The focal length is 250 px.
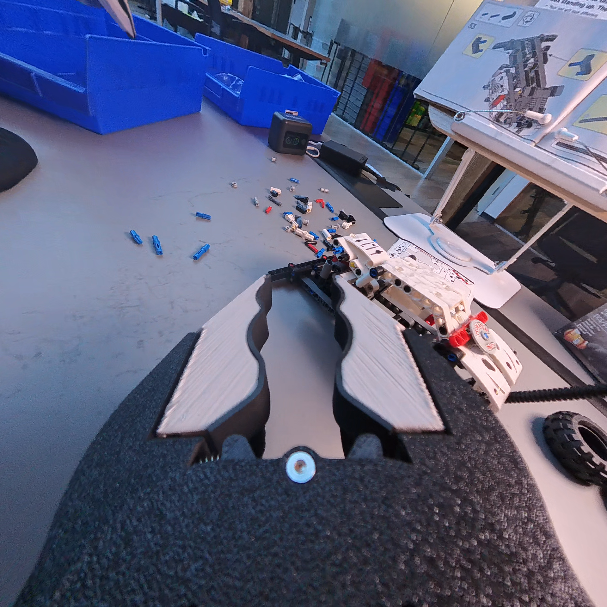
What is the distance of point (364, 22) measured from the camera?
4.012 m

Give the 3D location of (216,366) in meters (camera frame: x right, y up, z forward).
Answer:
(-0.027, -0.020, 0.079)

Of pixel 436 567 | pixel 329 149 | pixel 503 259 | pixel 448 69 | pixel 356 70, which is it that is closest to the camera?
pixel 436 567

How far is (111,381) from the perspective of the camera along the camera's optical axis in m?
0.156

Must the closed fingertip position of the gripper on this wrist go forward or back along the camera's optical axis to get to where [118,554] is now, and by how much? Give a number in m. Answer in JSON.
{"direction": "back", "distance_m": 0.112}

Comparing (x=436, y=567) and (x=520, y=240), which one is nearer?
(x=436, y=567)

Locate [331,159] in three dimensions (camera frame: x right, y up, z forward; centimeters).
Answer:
(6.3, 32.6, 57.6)

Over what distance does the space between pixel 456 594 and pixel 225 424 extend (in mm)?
51

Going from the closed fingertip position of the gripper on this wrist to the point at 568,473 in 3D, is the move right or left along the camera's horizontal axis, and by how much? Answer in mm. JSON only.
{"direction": "right", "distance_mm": 221}

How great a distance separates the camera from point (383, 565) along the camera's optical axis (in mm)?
40

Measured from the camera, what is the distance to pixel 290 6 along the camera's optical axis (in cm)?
470.3

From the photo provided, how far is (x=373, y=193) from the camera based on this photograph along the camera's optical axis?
1.741 ft

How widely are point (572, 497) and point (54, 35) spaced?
86.7 centimetres

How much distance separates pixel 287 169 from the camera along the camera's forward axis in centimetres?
47.2

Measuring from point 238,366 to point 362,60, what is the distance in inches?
234.40

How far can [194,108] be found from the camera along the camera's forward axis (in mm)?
507

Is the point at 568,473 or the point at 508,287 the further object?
the point at 508,287

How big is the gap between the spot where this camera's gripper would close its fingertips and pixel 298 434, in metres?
0.102

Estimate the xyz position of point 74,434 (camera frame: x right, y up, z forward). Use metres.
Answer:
(-0.121, -0.069, 0.134)

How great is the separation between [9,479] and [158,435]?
12.4cm

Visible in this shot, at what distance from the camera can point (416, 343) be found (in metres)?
0.089

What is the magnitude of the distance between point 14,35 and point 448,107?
2.056 ft

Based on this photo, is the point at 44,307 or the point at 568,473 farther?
the point at 568,473

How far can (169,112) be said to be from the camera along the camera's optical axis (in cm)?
44.7

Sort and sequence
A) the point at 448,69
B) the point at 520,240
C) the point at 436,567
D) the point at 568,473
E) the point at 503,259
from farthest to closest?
the point at 520,240
the point at 503,259
the point at 448,69
the point at 568,473
the point at 436,567

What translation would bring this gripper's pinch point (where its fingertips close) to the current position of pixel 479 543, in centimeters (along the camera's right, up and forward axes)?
(2.9, -5.4, -11.0)

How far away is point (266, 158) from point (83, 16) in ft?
1.244
